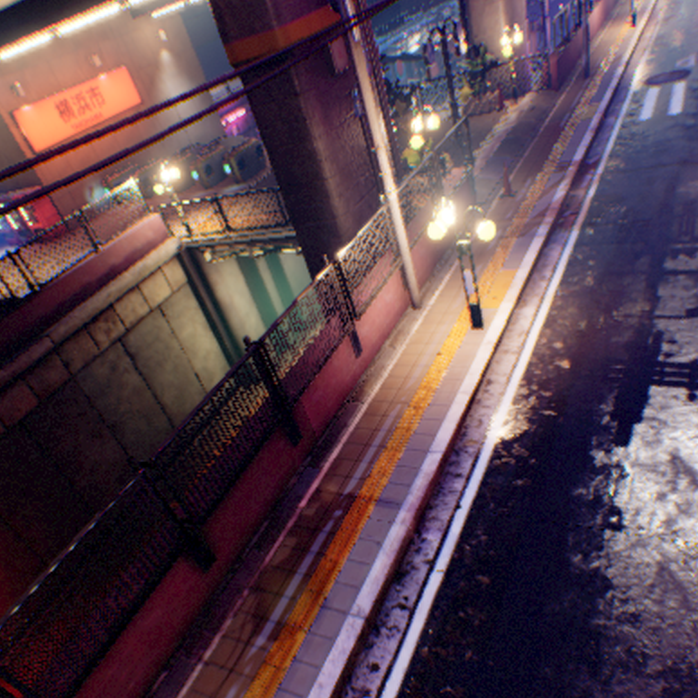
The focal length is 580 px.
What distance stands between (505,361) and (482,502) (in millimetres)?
3192

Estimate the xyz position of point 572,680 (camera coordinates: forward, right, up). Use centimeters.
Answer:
(520, 219, -325)

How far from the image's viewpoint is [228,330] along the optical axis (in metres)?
22.3

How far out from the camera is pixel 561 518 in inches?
270

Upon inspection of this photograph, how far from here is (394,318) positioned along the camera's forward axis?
37.7 feet

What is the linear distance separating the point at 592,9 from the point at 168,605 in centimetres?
3008

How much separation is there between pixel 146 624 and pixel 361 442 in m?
4.03

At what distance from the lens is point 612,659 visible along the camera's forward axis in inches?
208

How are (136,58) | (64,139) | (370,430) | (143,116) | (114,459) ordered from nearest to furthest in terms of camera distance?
(143,116), (370,430), (114,459), (64,139), (136,58)

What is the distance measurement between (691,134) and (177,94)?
81.6ft

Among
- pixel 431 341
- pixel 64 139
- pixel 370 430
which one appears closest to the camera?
pixel 370 430

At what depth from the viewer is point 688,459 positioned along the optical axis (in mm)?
7101

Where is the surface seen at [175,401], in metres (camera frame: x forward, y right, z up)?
(20.46, -6.13, -1.99)

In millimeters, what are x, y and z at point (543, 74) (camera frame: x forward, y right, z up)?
(22161, 6948, 9496)

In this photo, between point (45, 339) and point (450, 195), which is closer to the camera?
point (450, 195)

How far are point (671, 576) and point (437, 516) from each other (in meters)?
2.78

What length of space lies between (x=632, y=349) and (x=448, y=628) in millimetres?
5612

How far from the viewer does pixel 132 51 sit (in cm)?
2955

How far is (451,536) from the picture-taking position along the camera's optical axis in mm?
7102

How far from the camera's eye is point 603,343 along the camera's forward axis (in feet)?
31.5

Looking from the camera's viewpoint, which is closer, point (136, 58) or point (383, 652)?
point (383, 652)

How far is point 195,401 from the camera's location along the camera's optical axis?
2128 cm

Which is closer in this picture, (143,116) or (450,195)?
(143,116)
